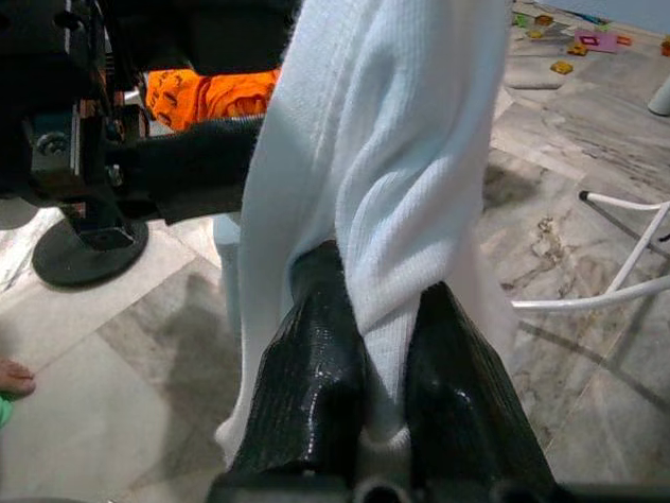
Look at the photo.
<question>Taking point <429, 186> as the closer one, how much farther is point <633, 362>?</question>
<answer>33.8 inches more distance.</answer>
<question>What depth would a depth sensor at the camera report for point <421, 311>?</question>
<answer>Approximately 2.5 inches.</answer>
<question>How far are point <429, 186> and point <523, 427> from each other?</question>
<answer>Estimated: 1.4 inches.</answer>
<question>Estimate the camera's range to point <374, 40>.</question>
<answer>2.5 inches from the camera.</answer>
<question>From where the camera stands, is point <523, 427> or point <513, 290> closer?</question>
<answer>Closer: point <523, 427></answer>
<question>How far does the camera sit from point <605, 256>?</question>
<answer>43.4 inches, roughly.</answer>
